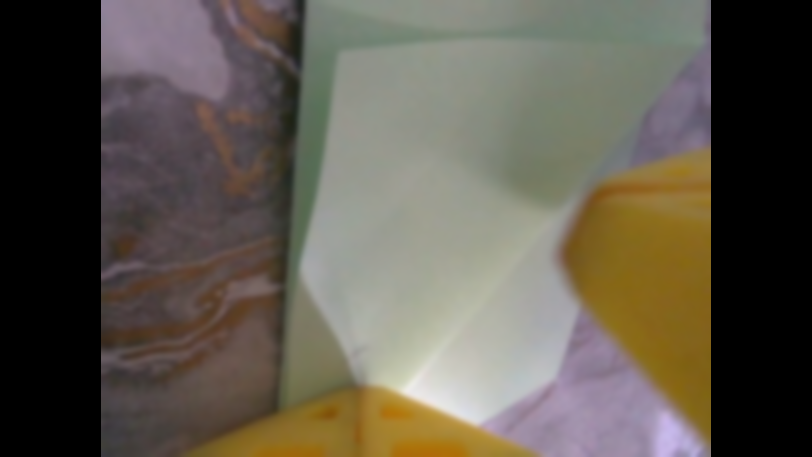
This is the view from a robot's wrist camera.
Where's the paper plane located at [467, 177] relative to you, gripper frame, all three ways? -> 0.019 meters right, 0.043 meters up and 0.013 meters forward, relative to the hand.
